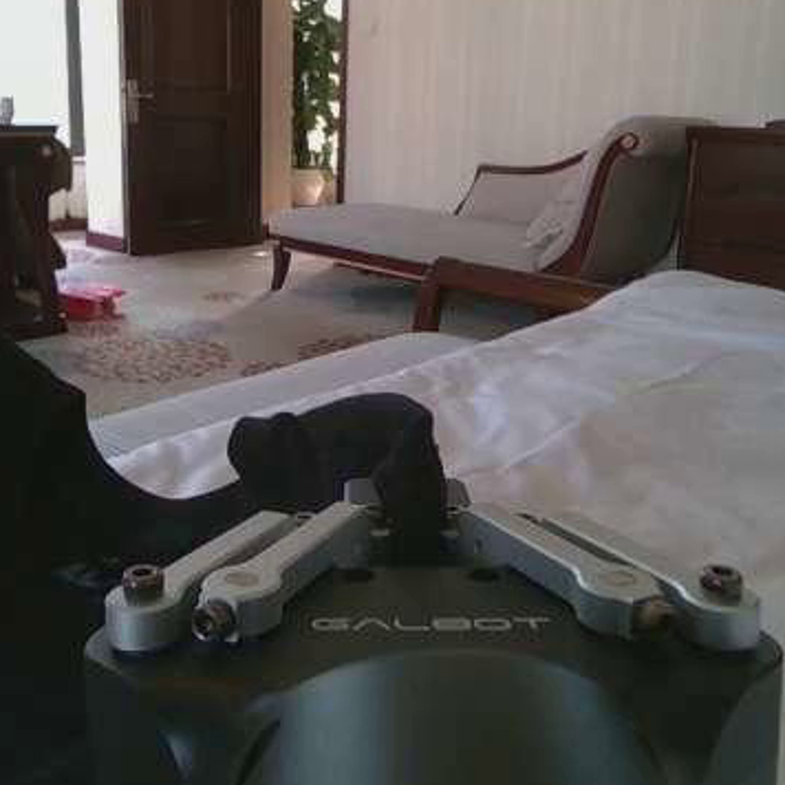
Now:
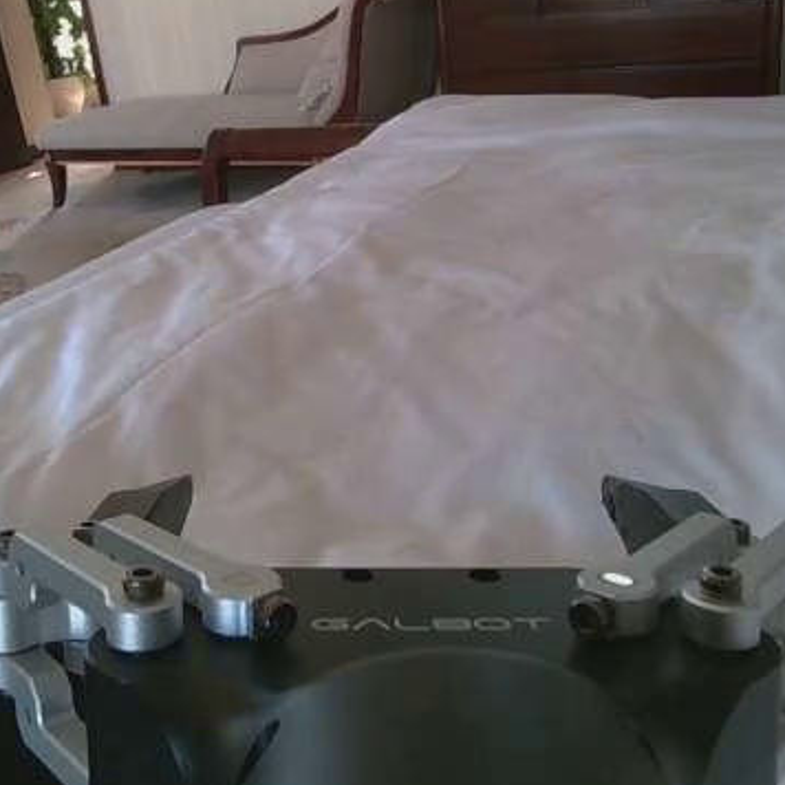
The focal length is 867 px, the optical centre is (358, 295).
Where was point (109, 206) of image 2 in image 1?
[321, 299]
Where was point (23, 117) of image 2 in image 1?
[263, 199]
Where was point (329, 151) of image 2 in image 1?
[554, 305]
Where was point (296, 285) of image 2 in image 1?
[500, 469]
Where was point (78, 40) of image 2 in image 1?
[328, 138]
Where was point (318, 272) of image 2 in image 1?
[526, 458]
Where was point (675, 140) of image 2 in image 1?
out of view
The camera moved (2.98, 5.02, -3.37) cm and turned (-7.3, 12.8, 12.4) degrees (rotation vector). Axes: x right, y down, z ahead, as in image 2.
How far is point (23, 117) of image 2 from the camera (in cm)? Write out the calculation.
Match in image 1: (263, 199)
Lens distortion: small
Without the rotation = (263, 199) rotated by (7.3, -12.8, -12.4) degrees = (23, 124)
Disparity in y = 124 - 117 = 7 px, too small to triangulate
Depth by eye ≈ 520.6 cm
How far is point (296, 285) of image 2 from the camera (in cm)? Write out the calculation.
Match in image 1: (500, 469)
Lens distortion: small
Without the rotation = (500, 469) rotated by (7.3, -12.8, -12.4) degrees = (327, 342)
Disparity in y = 342 - 285 = 57 px
Pixels from centre = 342 - 295 = 47 px
Depth = (focal length · move down - pixels from centre · move ahead) / disparity = (867 · 5.02 - 47 · (-3.37)) / 57 = (4352.34 - (-158.39)) / 57 = 4510.73 / 57 = 79.1 cm
